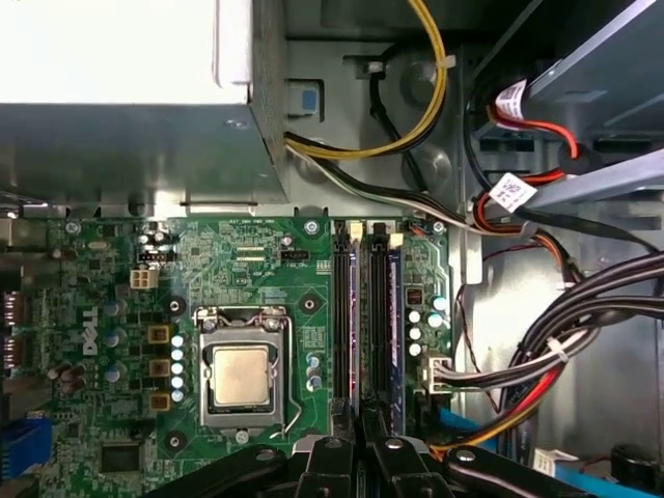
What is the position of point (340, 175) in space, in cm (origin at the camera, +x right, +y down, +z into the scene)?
(0.6, -4.3, 22.5)

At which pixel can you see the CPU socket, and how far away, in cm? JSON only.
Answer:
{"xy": [241, 371], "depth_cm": 22.3}

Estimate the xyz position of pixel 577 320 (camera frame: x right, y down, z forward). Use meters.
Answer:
(0.111, 0.030, 0.184)

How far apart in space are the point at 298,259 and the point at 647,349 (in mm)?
232

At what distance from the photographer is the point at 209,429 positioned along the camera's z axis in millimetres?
227

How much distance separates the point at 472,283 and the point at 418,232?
0.054 meters

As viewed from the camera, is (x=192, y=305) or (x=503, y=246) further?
(x=503, y=246)

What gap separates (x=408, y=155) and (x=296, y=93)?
0.250ft

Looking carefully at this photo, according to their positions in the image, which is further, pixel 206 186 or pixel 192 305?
pixel 192 305

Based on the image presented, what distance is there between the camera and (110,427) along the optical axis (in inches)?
8.85

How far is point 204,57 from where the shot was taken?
0.299 feet

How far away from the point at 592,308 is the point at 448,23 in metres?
0.166

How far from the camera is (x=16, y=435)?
8.10 inches

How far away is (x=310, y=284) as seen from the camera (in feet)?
0.761

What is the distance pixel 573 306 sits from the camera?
0.602ft

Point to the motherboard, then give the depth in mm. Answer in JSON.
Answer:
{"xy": [240, 280], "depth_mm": 230}

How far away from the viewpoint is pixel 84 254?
0.227 metres

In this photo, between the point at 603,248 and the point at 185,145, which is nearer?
the point at 185,145

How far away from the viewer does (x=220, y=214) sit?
0.235m
